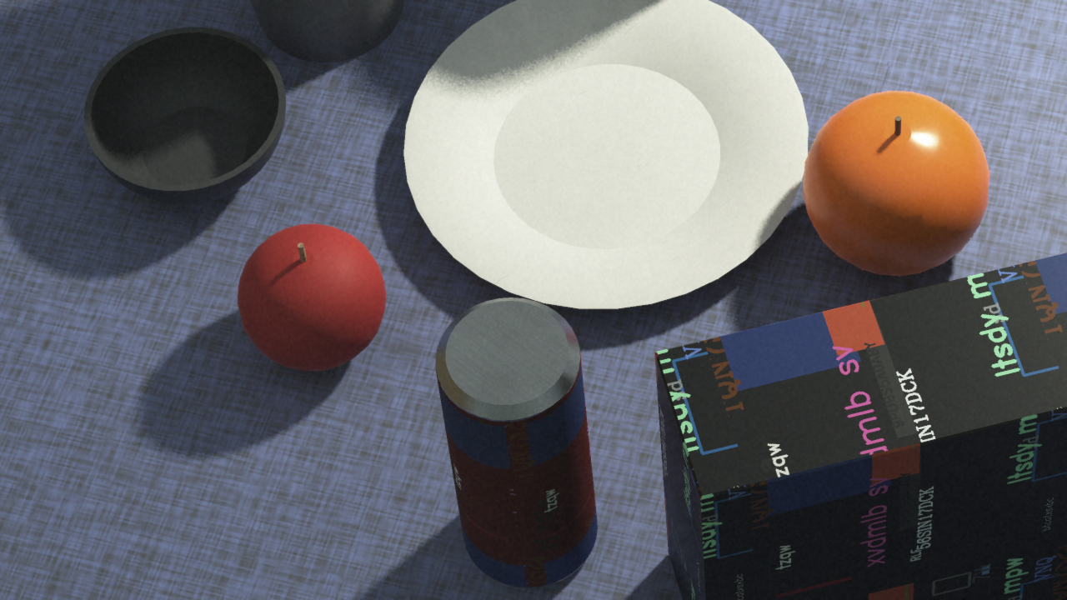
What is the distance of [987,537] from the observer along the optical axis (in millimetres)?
1328

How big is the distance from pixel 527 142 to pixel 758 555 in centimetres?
28.7

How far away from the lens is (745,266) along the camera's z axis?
1483 millimetres

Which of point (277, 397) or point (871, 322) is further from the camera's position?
point (277, 397)

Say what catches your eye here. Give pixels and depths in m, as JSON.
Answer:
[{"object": "plate", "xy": [605, 148], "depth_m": 1.516}]

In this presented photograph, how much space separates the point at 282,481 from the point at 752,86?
0.867ft

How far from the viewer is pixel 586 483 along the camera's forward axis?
1.37m

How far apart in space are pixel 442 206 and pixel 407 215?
22 millimetres

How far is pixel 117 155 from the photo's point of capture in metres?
1.52

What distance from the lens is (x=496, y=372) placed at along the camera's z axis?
1.30 meters

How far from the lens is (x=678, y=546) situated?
1365mm

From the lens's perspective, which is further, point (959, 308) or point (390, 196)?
point (390, 196)

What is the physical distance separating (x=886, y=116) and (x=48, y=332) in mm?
356

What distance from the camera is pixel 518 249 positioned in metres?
1.48

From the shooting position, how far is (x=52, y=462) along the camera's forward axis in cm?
145.3

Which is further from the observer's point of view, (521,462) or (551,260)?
(551,260)

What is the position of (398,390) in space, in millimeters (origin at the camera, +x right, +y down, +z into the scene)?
(-55, 37, 1461)

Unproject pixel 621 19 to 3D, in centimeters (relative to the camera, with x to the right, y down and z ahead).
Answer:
(3.8, -12.0, 154.3)
